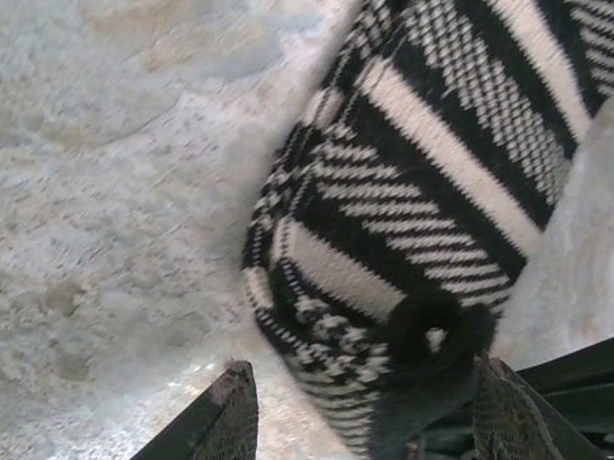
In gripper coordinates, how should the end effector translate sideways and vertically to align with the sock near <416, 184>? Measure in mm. 12 mm right; 22 mm up
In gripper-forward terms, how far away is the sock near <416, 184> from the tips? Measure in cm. ~4.3 cm
